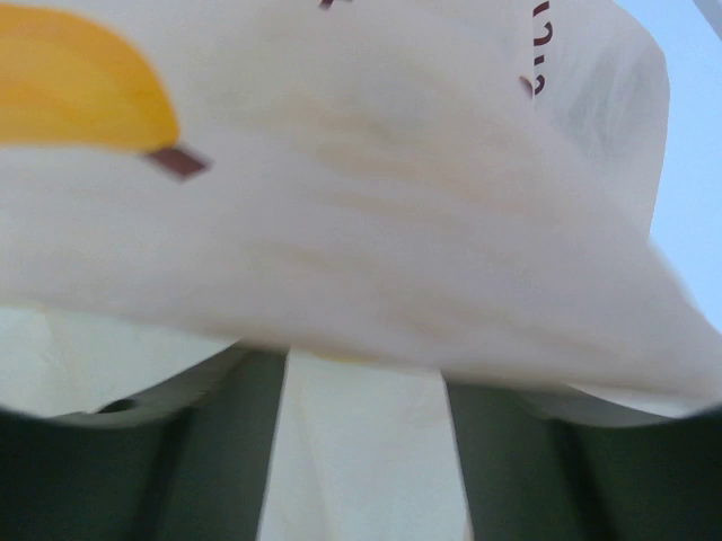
the point at (678,167) compared to the point at (492,471), nearer: The point at (492,471).
nearest to cam (the point at (61,477)|the point at (197,470)): The point at (61,477).
the point at (182,407) distance from lens: 7.6 centimetres.
the point at (182,407) distance from the point at (678,167): 34.7 centimetres.
the point at (129,422) depth (from camera): 6.2 centimetres.
camera depth of the point at (245,478): 10.0 centimetres.
the point at (492,471) / the point at (61,477) distance: 7.6 centimetres.
